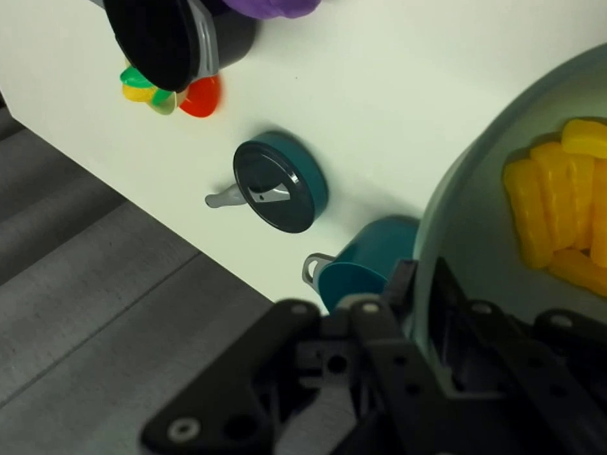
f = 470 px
| camera range to the surface at x=225, y=377 (mm) | 99 |
| camera range to the surface at x=185, y=74 (mm) | 398 |
| camera range to the surface at x=458, y=31 (mm) | 316 |
| camera range to the surface at x=249, y=151 (mm) | 508 |
| camera range to the surface at x=191, y=235 (mm) | 797 |
| camera range to the surface at x=330, y=94 (mm) | 422 |
| measured depth of the surface at x=335, y=50 (mm) | 388 |
